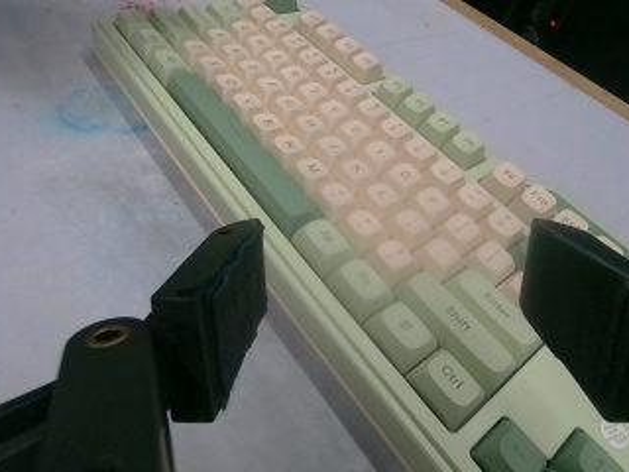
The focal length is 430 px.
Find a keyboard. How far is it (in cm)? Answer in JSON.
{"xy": [313, 146], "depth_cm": 21.0}
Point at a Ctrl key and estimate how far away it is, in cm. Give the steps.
Position in the image: (447, 388)
Edge pixels: (424, 360), (469, 414)
Size in pixels = √((469 - 424)² + (414 - 360)²) = 70 px
Physical size ≈ 2.2 cm
Depth = focal length × physical size / size in pixels = 430 × 2.2 / 70 = 13.5 cm
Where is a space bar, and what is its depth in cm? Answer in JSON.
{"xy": [274, 189], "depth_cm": 18.2}
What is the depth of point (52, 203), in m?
0.184
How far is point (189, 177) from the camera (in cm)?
20.8
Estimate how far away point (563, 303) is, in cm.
8.9
